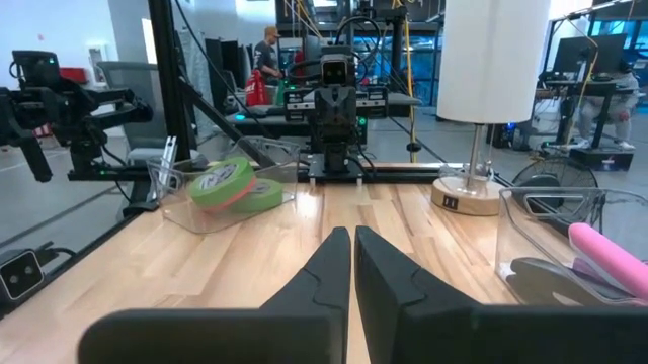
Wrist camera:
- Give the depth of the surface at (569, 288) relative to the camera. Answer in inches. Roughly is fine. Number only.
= 13
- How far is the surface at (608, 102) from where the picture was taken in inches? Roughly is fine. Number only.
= 154
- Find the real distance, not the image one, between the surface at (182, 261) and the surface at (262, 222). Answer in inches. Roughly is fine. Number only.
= 6
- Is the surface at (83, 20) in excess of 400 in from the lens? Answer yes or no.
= No.
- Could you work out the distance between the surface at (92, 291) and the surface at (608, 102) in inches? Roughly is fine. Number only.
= 206
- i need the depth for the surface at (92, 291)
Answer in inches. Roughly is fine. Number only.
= 15
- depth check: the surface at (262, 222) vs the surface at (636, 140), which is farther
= surface at (636, 140)
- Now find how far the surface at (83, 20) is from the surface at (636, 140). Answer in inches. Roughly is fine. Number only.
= 316
